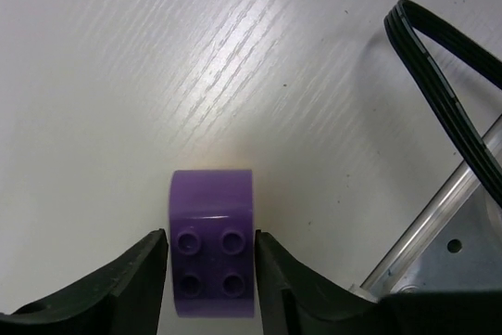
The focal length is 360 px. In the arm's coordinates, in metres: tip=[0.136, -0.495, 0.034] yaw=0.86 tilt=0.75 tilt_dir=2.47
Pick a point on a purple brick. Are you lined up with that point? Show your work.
Purple brick: at (210, 201)
Spot straight below the gripper: (209, 238)
Offset right in the picture ≈ 0.001 m
Offset up in the picture ≈ 0.016 m
Picture right, in the arm's axes = (cos(yaw), sin(yaw)) = (cos(0.86), sin(0.86)) = (0.652, 0.758)
Picture up, in the arm's axes = (-sin(yaw), cos(yaw)) = (-0.758, 0.652)
Move = offset right × picture right + offset up × picture up = 0.001 × (0.652, 0.758) + 0.016 × (-0.758, 0.652) = (-0.011, 0.011) m
New position = tip + move = (0.136, -0.495) + (-0.011, 0.011) = (0.125, -0.484) m
Length of the move = √((-0.011)² + 0.011²) = 0.016 m
Lined up (within 0.02 m)? 0.016 < 0.02, so yes
